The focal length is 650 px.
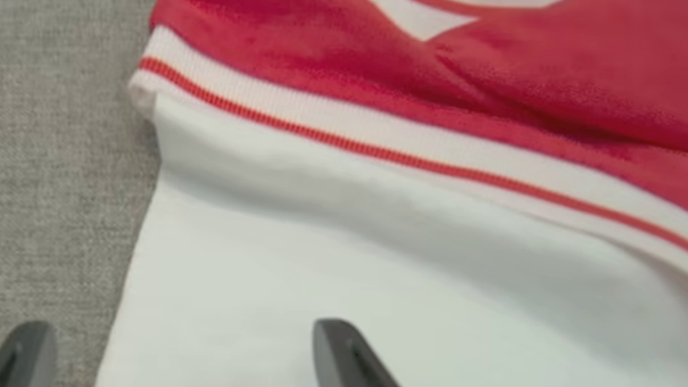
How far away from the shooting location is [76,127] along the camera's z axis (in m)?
0.144

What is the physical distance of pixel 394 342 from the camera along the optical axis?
131 millimetres

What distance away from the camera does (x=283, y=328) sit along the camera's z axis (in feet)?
0.420

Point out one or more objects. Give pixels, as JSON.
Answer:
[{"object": "white sleeve", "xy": [412, 370]}]

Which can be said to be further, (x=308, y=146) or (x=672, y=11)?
(x=672, y=11)

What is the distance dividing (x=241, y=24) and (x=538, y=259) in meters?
0.079

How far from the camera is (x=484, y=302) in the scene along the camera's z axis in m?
0.141

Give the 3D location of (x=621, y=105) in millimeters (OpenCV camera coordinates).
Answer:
(57, -18, 155)

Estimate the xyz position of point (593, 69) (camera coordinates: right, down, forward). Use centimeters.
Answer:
(5.1, -2.5, 15.6)

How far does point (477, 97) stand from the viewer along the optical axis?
0.154 m

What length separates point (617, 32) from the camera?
162 mm

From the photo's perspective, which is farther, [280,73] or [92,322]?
[280,73]

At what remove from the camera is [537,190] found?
143 mm

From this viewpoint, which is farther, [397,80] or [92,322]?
[397,80]

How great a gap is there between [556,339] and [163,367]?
0.079 meters

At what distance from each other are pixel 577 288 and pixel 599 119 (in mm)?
39

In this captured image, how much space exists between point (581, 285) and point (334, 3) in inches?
3.04

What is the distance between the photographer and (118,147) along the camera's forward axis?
14.3 centimetres
